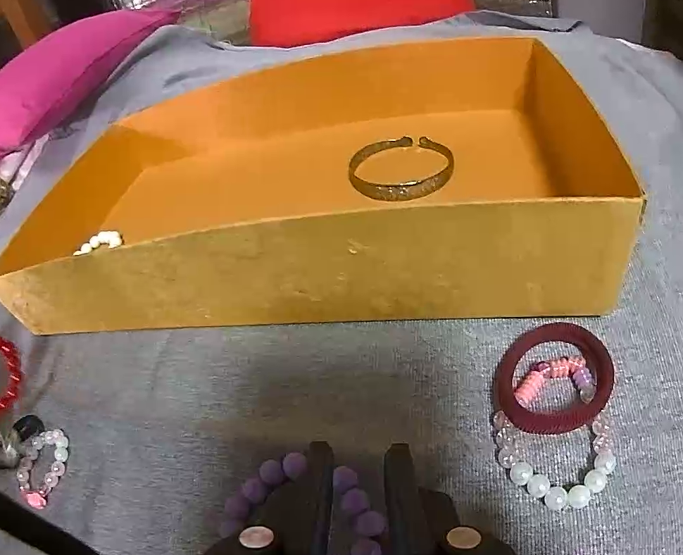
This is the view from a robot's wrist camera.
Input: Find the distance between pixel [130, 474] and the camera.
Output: 0.162 m
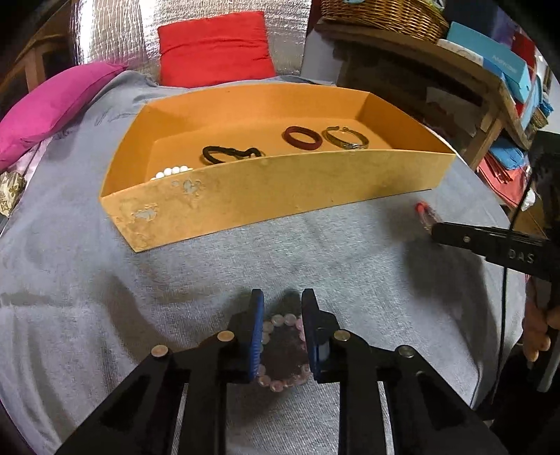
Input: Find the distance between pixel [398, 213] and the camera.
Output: 0.195 m
